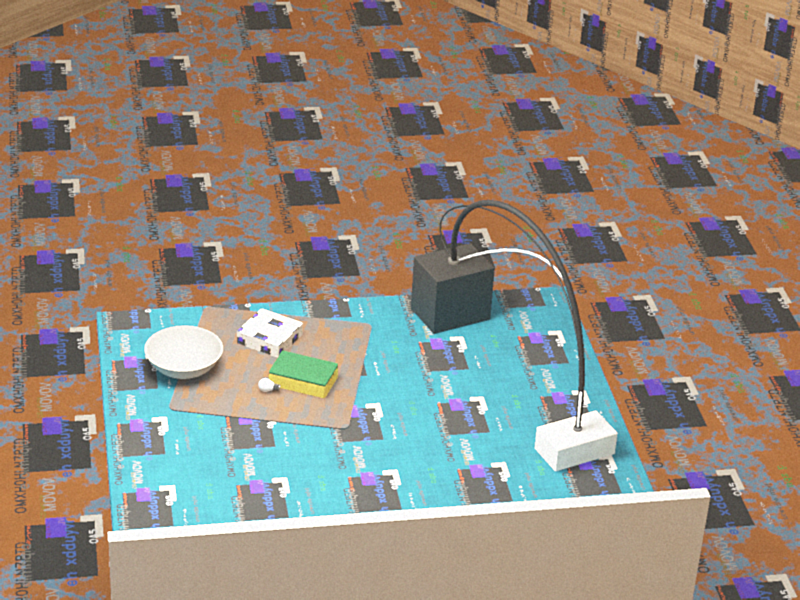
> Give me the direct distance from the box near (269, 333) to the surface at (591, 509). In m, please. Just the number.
0.8
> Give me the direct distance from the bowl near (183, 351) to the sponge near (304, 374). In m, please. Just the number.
0.2
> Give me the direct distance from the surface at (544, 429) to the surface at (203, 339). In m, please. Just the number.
0.6
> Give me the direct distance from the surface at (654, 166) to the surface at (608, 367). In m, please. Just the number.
1.1
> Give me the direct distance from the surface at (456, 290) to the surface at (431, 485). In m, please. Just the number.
0.5
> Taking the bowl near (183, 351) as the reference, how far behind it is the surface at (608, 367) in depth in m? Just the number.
1.6
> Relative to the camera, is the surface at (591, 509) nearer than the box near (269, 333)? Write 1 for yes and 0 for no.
1
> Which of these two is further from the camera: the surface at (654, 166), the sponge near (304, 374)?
surface at (654, 166)
